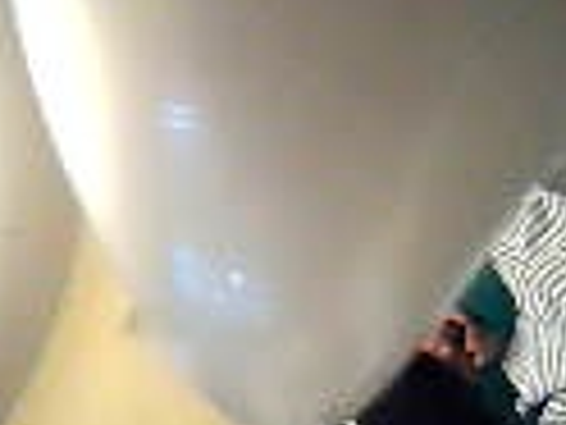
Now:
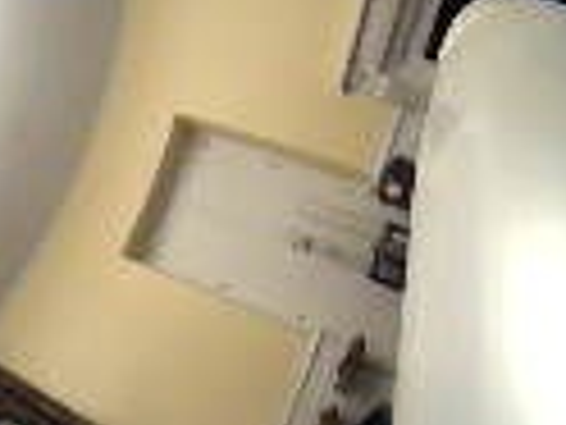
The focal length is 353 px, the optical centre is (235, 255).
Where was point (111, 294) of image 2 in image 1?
[117, 372]
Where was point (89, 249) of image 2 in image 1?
[93, 335]
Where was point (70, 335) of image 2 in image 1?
[90, 413]
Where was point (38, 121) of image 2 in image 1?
[30, 219]
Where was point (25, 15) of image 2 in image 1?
[0, 127]
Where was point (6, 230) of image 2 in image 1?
[17, 324]
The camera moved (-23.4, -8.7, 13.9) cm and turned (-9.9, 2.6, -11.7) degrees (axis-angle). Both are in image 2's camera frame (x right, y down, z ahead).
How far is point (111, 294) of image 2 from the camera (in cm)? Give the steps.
Same point in image 1: (117, 372)
Lens distortion: too large to triangulate
Depth: about 315.3 cm
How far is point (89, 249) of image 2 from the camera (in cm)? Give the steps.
Same point in image 1: (93, 335)
Lens distortion: too large to triangulate
Depth: about 338.1 cm
